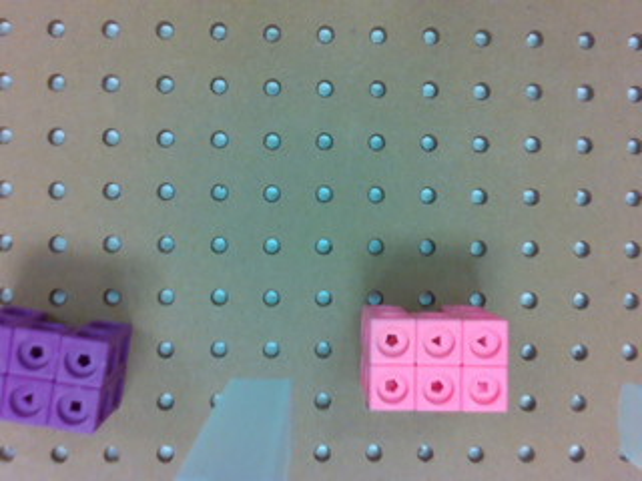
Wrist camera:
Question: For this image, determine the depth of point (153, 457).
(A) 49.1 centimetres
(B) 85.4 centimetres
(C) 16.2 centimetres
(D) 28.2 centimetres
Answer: D

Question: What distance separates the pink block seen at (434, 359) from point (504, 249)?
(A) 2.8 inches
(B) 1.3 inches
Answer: A

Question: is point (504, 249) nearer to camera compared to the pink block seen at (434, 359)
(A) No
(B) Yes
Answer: A

